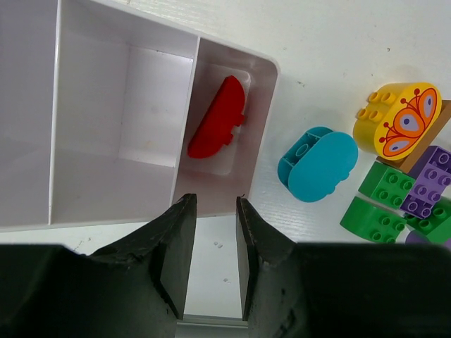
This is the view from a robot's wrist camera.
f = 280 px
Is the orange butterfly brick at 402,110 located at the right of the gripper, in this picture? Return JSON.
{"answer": true}

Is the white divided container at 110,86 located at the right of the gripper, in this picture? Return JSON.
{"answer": false}

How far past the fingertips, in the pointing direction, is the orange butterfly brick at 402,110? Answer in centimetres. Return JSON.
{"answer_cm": 8.7}

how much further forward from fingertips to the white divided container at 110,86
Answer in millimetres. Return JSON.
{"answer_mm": 68}

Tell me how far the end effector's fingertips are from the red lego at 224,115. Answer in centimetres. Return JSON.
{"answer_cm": 7.2}

